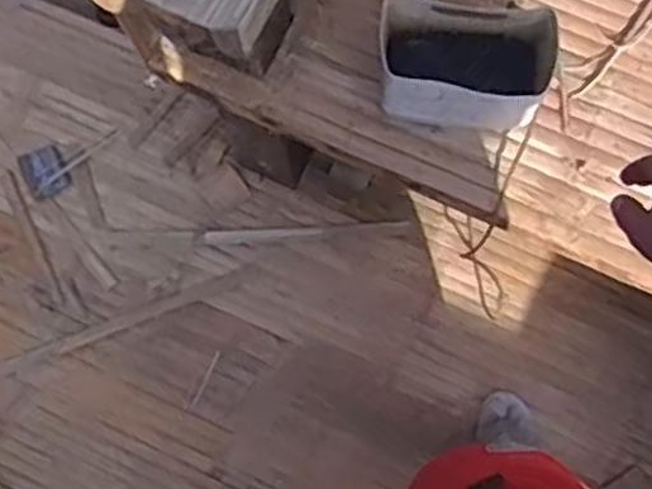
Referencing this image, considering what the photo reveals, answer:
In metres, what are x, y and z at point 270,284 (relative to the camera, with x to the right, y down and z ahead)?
(-0.097, 0.069, 1.466)

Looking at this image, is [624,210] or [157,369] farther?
[157,369]

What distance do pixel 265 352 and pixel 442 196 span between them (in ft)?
1.754

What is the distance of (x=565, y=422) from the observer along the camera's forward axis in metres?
1.385

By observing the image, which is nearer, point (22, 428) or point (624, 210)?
point (624, 210)

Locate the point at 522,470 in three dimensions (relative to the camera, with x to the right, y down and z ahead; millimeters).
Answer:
(172, 198, 741)

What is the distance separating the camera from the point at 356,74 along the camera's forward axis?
104.6 centimetres

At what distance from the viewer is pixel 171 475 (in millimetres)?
1388

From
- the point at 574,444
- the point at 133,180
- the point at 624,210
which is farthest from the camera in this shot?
the point at 133,180

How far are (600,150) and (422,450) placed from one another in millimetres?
596

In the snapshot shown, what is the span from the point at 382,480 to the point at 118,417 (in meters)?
0.452

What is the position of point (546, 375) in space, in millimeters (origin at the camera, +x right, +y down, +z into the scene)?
(367, 218, 1408)

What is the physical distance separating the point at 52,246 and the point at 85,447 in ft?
1.157

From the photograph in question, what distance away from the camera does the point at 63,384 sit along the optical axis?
1.431 meters

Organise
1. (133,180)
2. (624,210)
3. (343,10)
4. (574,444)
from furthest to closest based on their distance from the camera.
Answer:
(133,180)
(574,444)
(343,10)
(624,210)

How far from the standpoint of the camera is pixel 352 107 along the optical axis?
104.1 centimetres

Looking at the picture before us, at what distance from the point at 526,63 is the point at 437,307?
1.859 feet

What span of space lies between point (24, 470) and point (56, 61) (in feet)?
2.413

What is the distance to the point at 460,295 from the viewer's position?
144.2 centimetres

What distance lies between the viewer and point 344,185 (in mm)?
1493

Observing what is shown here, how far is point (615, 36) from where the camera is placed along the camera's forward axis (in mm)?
1058

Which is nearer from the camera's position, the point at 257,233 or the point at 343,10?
the point at 343,10

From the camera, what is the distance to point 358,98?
1.041 meters
